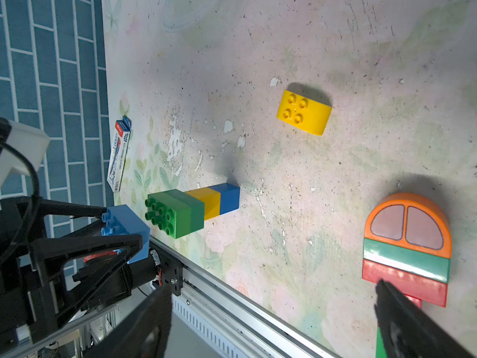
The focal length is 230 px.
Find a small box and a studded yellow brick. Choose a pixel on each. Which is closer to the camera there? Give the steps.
Small box: at (123, 124), depth ~ 57.1 cm
Studded yellow brick: at (304, 113), depth ~ 24.6 cm
Compare the depths: 24.6 < 57.1
Closer to the camera: studded yellow brick
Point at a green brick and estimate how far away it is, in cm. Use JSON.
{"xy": [422, 263], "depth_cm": 17.8}
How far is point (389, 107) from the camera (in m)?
0.21
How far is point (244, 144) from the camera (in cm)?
33.0
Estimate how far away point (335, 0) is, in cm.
23.6
